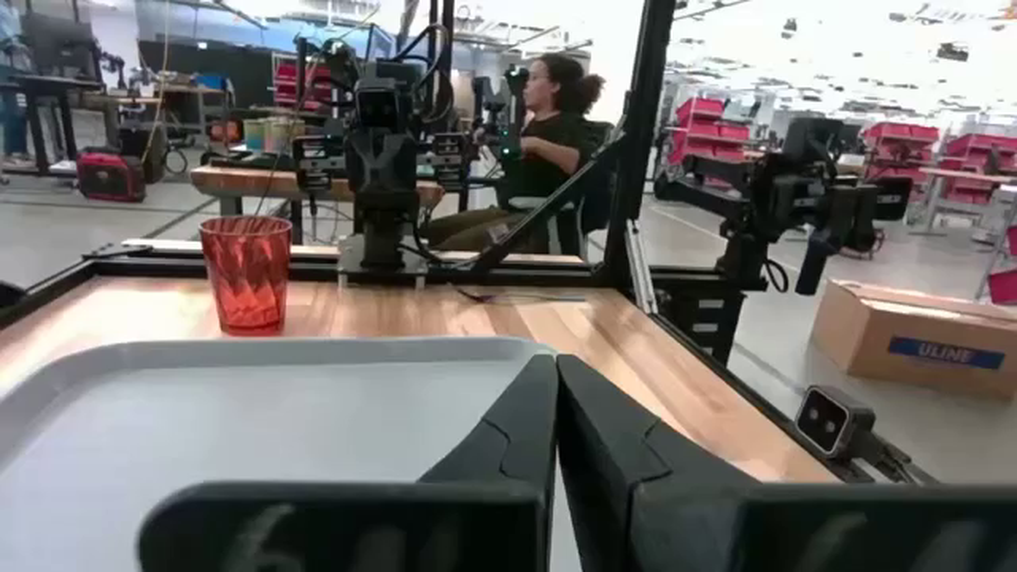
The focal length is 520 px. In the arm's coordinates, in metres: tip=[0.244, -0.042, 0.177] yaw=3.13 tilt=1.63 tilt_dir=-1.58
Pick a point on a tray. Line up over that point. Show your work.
Tray: pixel (146, 418)
Spot straight below the gripper: below the picture
Error right in the picture ~ -0.280 m
Error up in the picture ~ 0.250 m
Picture right, in the arm's axes = (cos(yaw), sin(yaw)) = (cos(3.13), sin(3.13)) = (-1.000, 0.012)
Picture up, in the arm's axes = (-sin(yaw), cos(yaw)) = (-0.012, -1.000)
Move = error right * picture right + error up * picture up = -0.280 * (-1.000, 0.012) + 0.250 * (-0.012, -1.000) = (0.277, -0.253) m
Target = tip + move = (0.244, -0.042) + (0.277, -0.253) = (0.521, -0.295) m
Length of the move = sqrt(0.277**2 + (-0.253)**2) = 0.375 m
Lined up to begin with (within 0.02 m)? 0.375 >= 0.02, so no
